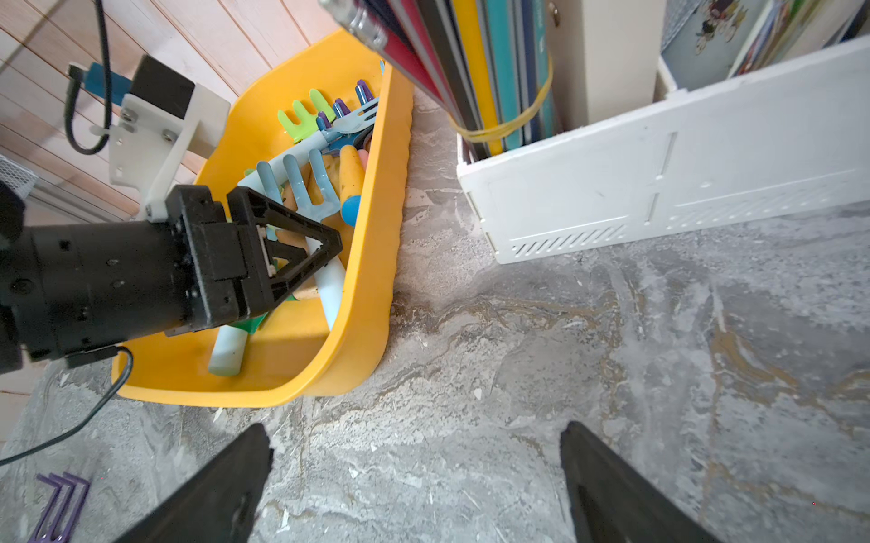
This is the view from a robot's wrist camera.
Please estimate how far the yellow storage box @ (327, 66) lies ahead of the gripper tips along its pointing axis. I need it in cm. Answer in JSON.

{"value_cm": 33.0}

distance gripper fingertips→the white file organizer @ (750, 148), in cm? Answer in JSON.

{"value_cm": 16.6}

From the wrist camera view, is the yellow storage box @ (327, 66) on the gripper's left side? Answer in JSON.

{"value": true}

